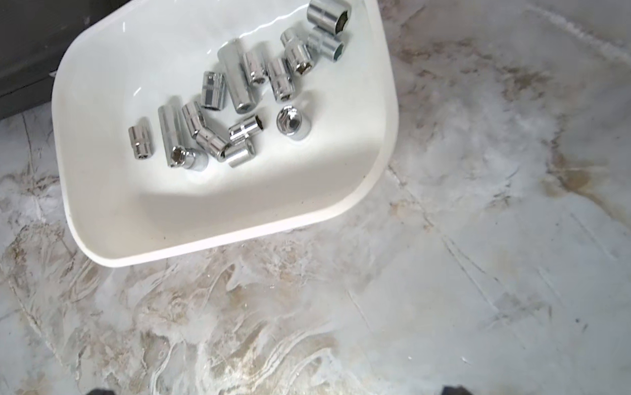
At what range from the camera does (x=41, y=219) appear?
338 millimetres

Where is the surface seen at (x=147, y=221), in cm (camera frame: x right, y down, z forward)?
(-15.3, 2.1, 29.2)

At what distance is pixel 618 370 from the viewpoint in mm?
201

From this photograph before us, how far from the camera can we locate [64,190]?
237 mm

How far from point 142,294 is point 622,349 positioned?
1.110ft

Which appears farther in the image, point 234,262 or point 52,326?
point 52,326

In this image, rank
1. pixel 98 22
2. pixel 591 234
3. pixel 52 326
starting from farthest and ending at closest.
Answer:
pixel 52 326 > pixel 98 22 > pixel 591 234

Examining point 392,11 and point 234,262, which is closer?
point 392,11

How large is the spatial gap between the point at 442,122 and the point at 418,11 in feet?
0.234

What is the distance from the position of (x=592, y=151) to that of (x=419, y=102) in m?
0.096

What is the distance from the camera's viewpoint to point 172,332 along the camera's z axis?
0.931ft

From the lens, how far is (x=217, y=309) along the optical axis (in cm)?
27.1

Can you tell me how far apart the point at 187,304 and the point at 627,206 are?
0.985ft

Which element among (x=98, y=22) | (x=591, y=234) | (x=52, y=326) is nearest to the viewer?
(x=591, y=234)

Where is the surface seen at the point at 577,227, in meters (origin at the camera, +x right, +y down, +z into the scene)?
(0.146, 0.017, 0.209)

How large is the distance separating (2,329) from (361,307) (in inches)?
16.31

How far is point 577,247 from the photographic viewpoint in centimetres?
20.8

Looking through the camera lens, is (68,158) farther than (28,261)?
No

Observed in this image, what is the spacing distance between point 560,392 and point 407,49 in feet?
0.700

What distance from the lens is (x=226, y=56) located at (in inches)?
10.71

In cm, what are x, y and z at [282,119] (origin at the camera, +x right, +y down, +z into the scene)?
(-2.5, -5.2, 24.5)

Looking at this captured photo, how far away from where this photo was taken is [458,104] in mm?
229

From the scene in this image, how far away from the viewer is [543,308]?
0.211 meters
